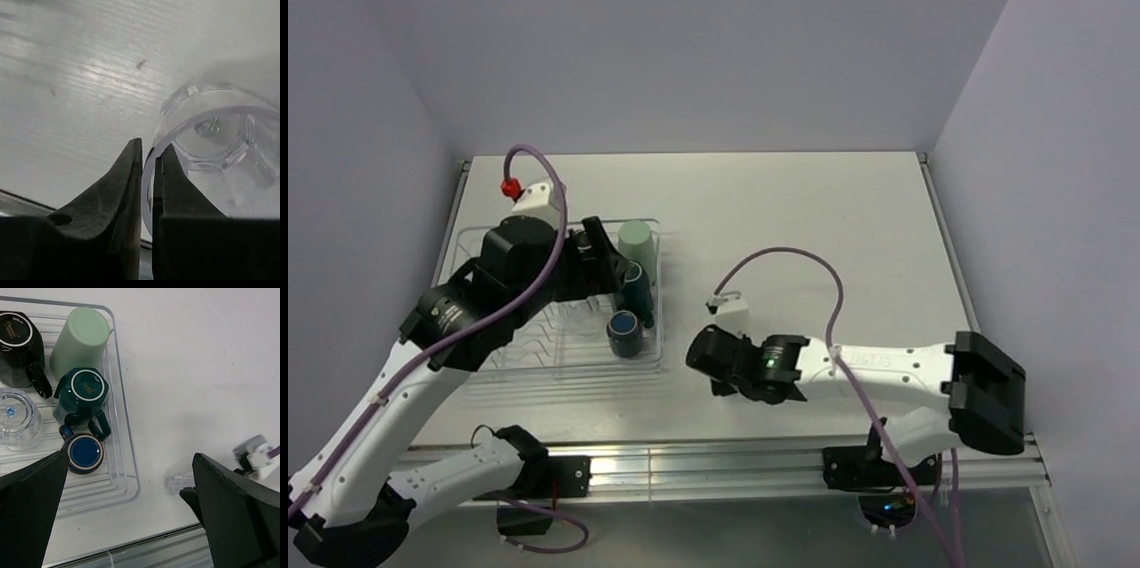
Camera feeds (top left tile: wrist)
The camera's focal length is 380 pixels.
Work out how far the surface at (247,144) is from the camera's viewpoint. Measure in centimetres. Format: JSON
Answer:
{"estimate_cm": 21.9}
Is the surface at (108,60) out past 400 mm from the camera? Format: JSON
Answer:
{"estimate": false}
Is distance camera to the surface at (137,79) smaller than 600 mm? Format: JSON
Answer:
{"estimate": true}
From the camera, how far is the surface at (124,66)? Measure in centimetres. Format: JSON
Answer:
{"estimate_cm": 22.1}
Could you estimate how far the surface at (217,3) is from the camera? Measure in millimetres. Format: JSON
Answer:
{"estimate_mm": 198}
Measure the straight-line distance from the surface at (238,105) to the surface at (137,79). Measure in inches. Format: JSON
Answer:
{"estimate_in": 2.4}
